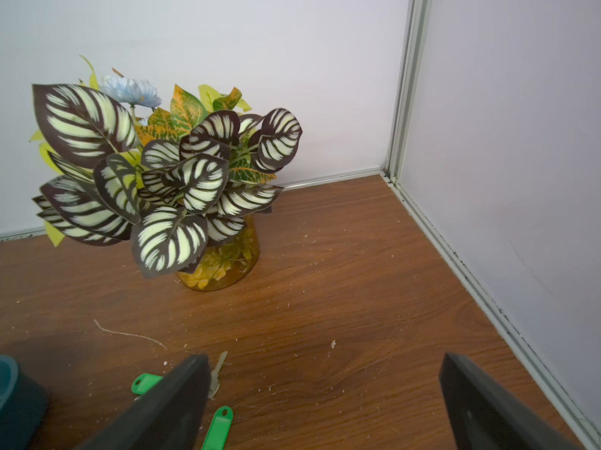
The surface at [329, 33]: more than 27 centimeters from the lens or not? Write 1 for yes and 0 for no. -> 1
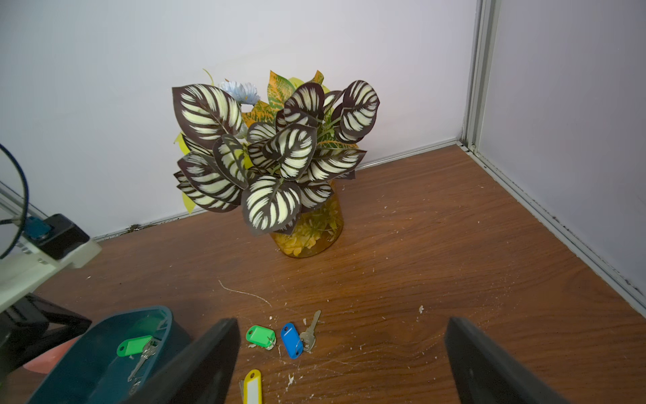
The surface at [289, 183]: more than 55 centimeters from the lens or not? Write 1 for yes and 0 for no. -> 0
